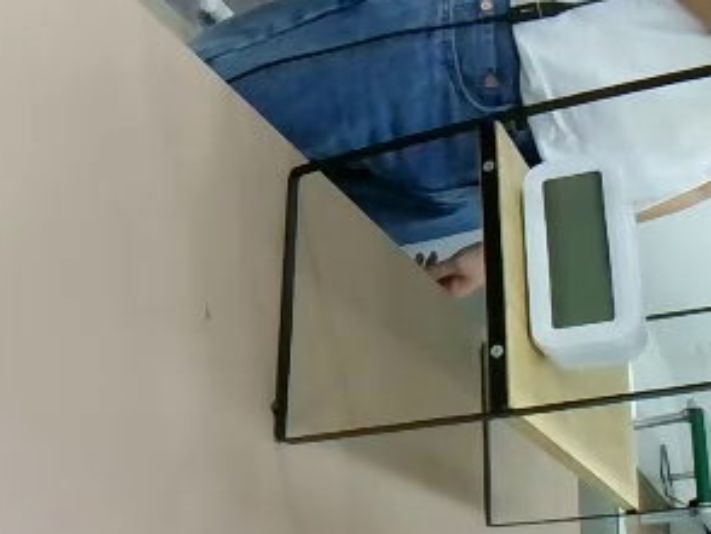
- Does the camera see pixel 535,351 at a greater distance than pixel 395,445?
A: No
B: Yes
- A
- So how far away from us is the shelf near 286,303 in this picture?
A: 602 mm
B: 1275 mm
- A
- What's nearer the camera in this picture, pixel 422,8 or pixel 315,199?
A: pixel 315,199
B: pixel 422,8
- A
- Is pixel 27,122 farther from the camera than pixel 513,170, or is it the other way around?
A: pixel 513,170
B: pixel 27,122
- A
